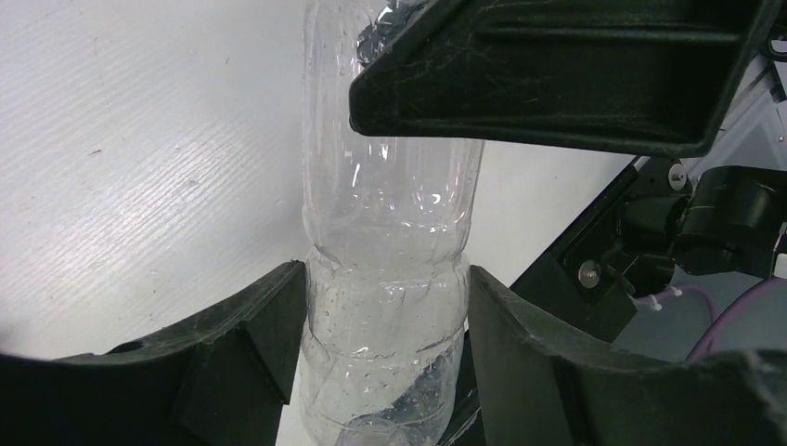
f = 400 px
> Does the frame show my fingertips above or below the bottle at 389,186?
The fingertips appear below the bottle at 389,186 in the frame.
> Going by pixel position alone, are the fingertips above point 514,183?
No.
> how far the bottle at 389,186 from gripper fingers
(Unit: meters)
Estimated at 0.040 m.
